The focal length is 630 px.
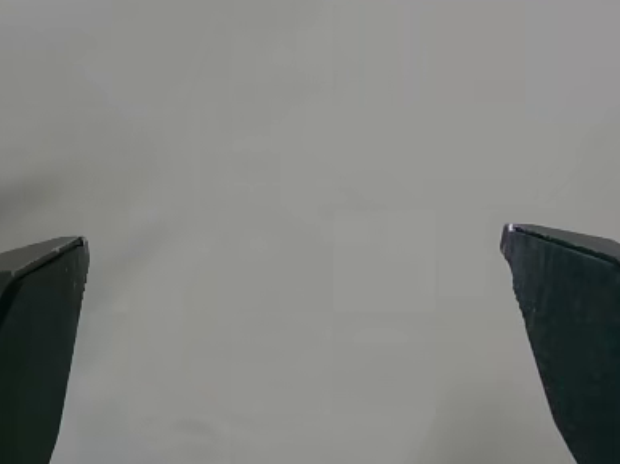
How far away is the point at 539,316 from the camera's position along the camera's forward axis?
0.331ft

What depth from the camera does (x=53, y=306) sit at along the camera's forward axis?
8.5 centimetres

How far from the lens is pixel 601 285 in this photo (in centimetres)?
8.6

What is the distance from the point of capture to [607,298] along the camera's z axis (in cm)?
8.4

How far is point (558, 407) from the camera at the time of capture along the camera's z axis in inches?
3.75

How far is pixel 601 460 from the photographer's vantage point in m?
0.086

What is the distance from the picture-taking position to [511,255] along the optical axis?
0.355 ft

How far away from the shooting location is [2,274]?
0.074 meters

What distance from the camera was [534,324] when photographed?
102 mm
